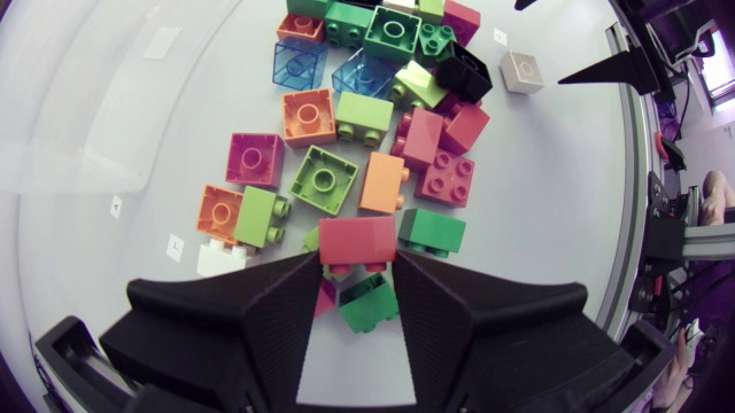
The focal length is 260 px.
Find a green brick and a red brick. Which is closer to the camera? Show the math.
Green brick: at (368, 301), depth ≈ 13.3 cm
Red brick: at (357, 239), depth ≈ 10.2 cm
Compare the depths: 10.2 < 13.3
Closer to the camera: red brick
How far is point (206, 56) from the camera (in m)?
0.179
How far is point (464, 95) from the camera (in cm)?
14.5
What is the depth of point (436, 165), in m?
0.156
